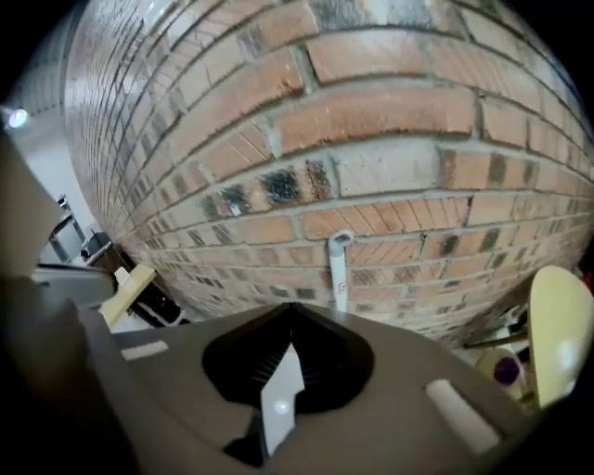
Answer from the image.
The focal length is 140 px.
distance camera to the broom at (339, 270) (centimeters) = 20.5
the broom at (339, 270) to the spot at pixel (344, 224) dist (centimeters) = 7.1
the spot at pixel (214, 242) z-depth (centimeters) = 28.4
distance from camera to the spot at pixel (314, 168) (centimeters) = 14.9
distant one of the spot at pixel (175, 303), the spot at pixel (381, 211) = spot at pixel (175, 303)
